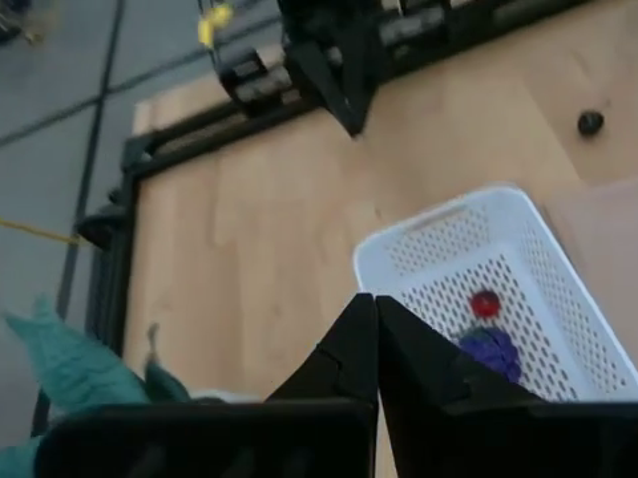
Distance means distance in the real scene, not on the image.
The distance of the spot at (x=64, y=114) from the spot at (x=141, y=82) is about 54.5 centimeters.
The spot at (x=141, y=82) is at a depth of 241.7 centimeters.
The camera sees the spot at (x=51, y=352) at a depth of 28.2 centimeters.
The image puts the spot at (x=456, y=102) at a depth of 49.8 centimeters.
